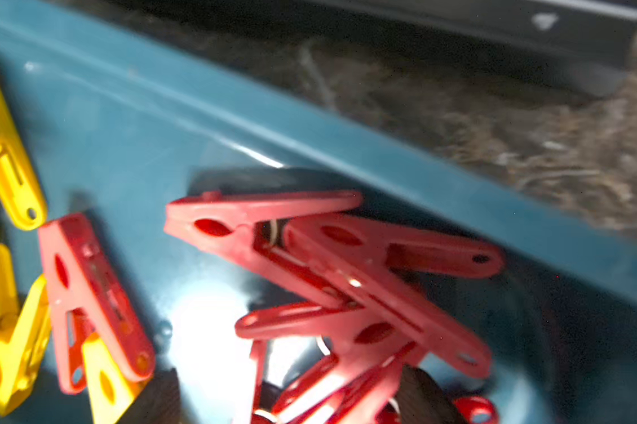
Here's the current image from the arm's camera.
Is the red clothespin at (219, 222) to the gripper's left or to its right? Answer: Left.
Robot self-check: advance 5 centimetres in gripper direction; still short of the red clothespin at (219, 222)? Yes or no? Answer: No.
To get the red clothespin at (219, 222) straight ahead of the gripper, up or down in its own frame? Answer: Up.
